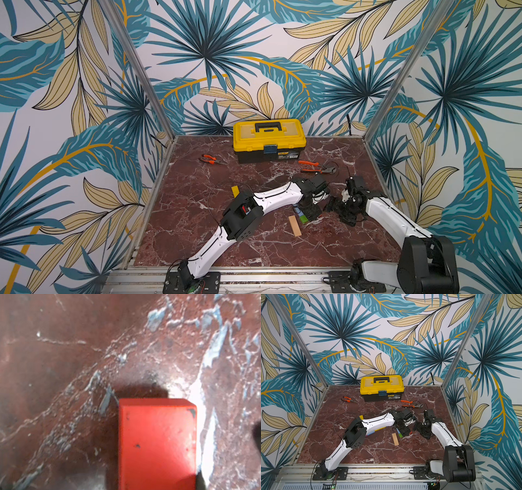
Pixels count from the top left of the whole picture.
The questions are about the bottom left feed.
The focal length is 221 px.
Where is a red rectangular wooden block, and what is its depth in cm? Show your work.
Pixel: (156, 464)
Edges: (118, 482), (195, 482)
Span in pixels = 195 - 118 = 77 px
Actual span ≈ 3.0 cm
Depth = focal length · actual span / span in pixels = 221 · 3.0 / 77 = 8.6 cm
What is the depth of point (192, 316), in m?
0.10
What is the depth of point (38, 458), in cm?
10.1
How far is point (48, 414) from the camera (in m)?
0.10
